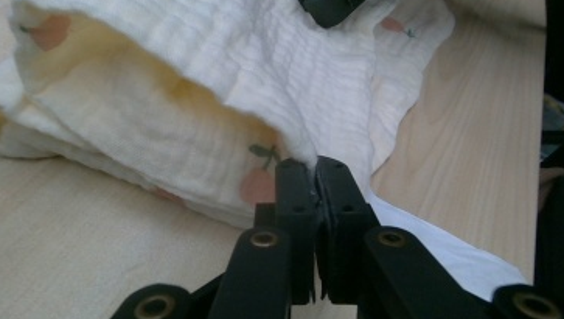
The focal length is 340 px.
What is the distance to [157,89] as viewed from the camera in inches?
3.68

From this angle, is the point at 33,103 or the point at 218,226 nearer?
the point at 33,103

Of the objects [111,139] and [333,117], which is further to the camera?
[333,117]

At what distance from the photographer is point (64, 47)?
0.09m

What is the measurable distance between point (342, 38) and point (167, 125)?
136 millimetres

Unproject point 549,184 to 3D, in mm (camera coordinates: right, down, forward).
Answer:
(227, 21, 287)

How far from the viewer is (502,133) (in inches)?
8.08

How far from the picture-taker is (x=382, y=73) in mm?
197

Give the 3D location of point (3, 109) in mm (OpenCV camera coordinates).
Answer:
(-73, -13, 86)

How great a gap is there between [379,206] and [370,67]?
0.08 metres

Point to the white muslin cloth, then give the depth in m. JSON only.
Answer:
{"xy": [179, 94], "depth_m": 0.097}

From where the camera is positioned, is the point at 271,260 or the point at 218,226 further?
the point at 218,226

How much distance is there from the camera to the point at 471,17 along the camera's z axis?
265 mm

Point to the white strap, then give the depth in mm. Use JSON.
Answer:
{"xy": [445, 249], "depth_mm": 138}

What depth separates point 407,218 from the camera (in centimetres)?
14.8

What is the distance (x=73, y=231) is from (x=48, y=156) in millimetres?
29

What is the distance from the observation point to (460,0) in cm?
27.2

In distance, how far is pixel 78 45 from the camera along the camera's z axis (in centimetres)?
8.8

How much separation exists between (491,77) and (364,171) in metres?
0.15
